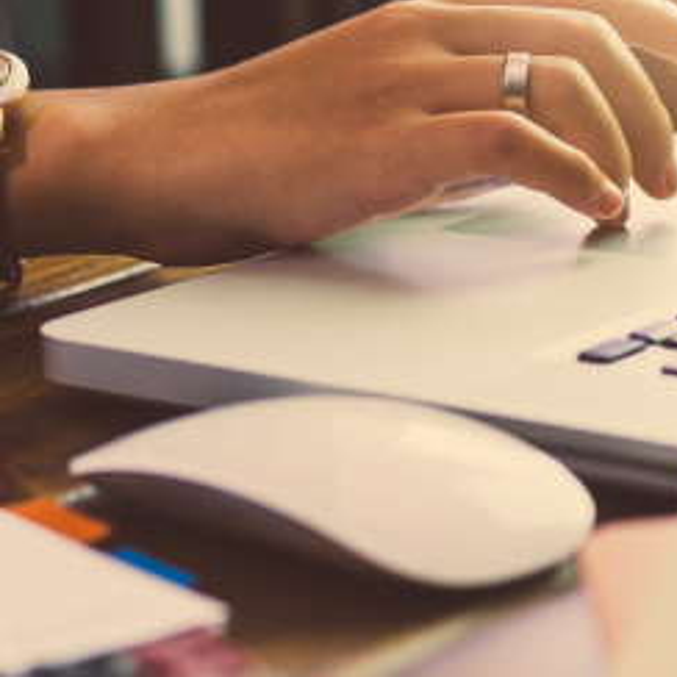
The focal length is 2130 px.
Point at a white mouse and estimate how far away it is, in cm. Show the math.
Position in the image: (359, 486)
Edge pixels: (76, 459), (592, 520)
Apparent size = sqrt((592 - 76)^2 + (520 - 459)^2) = 520 px
Actual size ≈ 10.3 cm
Depth = focal length * actual size / apparent size = 2130 * 10.3 / 520 = 42.2 cm
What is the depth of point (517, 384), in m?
0.474
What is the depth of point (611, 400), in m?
0.462
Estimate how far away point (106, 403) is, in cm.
50.7
